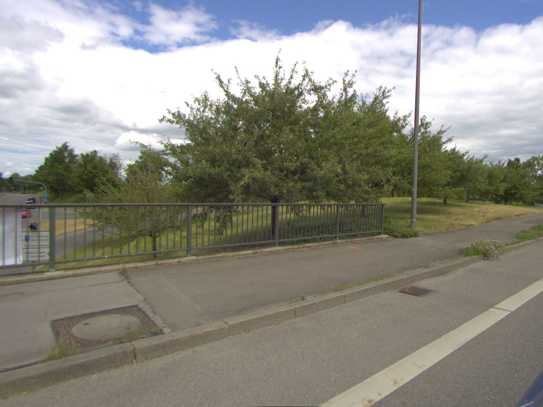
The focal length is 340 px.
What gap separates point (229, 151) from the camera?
10.0 m

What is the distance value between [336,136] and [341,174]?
1931 millimetres

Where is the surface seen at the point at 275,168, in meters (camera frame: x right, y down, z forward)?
(0.14, -1.10, 10.78)

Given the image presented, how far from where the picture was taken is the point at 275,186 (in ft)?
35.6

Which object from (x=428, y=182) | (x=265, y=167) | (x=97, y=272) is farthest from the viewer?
(x=97, y=272)

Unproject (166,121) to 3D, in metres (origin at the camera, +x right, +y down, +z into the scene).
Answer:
(-3.98, -3.03, 13.01)

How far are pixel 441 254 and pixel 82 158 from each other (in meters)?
86.8

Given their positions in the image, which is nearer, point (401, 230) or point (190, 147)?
point (401, 230)

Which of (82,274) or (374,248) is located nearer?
(374,248)

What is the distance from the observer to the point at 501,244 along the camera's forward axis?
30.8 ft

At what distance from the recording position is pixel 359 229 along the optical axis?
35.2 feet

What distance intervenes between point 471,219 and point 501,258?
12.5 meters

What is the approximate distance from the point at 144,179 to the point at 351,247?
17.2 m

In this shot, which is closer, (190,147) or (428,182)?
(190,147)

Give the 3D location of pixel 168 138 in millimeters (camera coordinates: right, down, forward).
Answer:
(-3351, -2072, 11193)

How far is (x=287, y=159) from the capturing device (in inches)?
426

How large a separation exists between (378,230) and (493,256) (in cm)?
314

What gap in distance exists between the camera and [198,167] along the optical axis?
9917 millimetres

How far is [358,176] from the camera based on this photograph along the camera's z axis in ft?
34.4

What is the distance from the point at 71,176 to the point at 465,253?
87764mm

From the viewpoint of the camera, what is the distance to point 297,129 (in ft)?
41.5

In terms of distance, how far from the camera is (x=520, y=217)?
23.6m

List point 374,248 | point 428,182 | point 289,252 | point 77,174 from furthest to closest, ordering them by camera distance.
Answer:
point 77,174 > point 428,182 > point 374,248 > point 289,252
